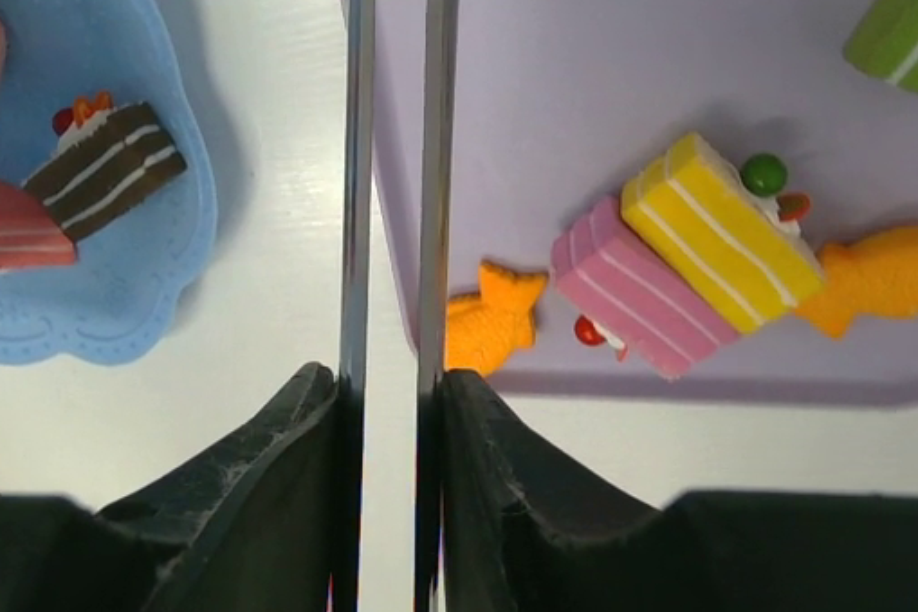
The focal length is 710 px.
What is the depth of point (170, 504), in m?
0.073
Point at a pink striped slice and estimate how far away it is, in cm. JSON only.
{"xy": [608, 271], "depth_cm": 24.5}
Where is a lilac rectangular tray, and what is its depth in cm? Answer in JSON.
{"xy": [648, 0], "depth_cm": 22.7}
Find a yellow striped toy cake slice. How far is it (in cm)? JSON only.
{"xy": [688, 204], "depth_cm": 23.1}
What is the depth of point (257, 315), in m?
0.344
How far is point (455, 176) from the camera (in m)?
0.276
